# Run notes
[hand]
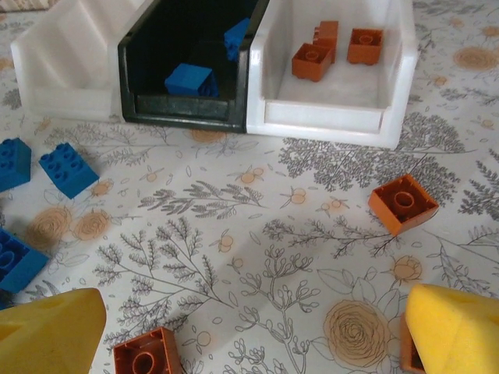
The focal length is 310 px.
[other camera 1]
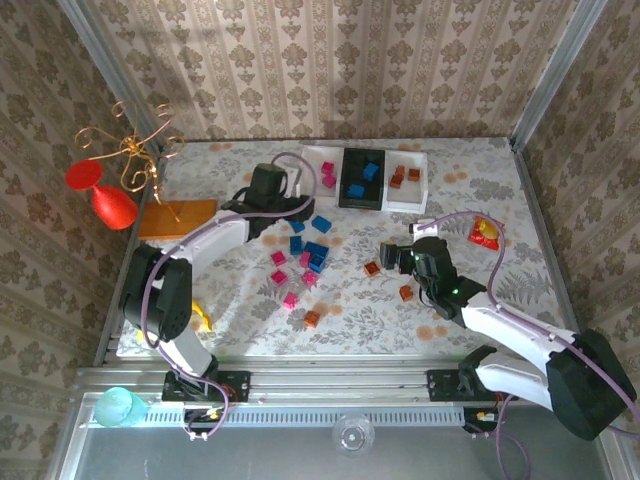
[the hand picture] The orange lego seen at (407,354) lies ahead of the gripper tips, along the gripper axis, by 4.1 cm.
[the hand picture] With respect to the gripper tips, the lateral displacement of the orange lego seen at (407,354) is 8.5 cm to the right.
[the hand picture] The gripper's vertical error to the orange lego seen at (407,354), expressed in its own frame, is 8.3 cm down.
